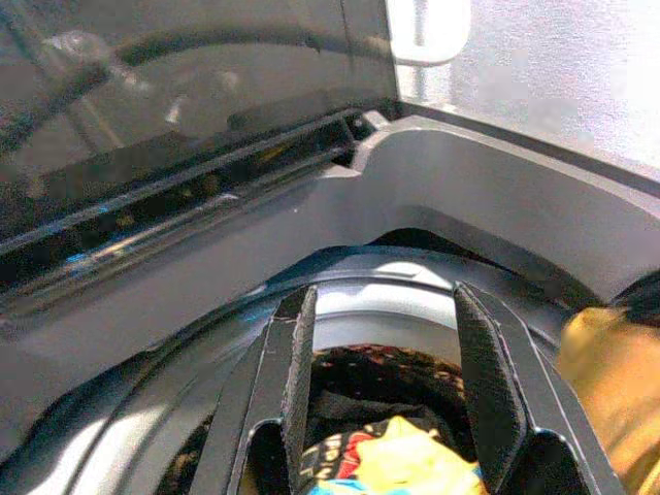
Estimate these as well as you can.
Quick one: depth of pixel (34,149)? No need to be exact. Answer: 22cm
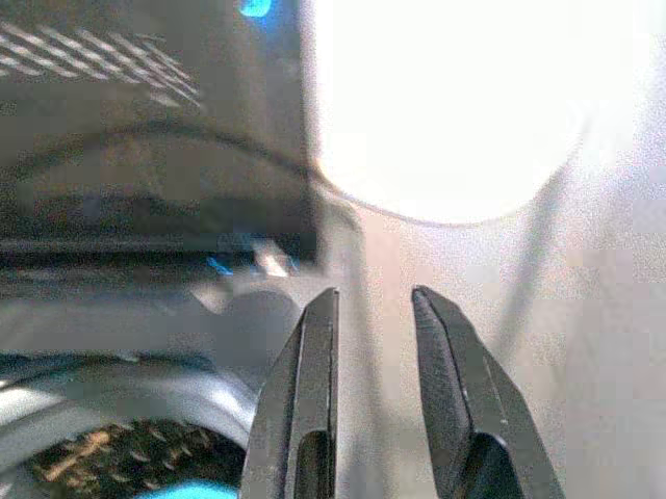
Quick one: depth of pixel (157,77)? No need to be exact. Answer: 25cm
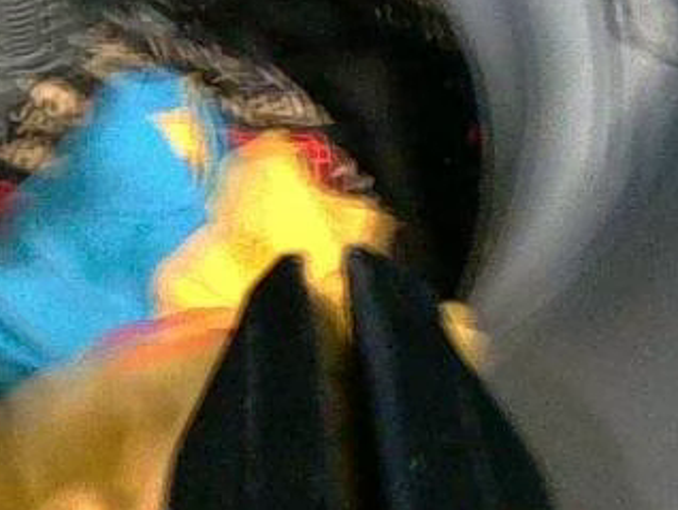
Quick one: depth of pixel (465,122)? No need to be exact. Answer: 50cm
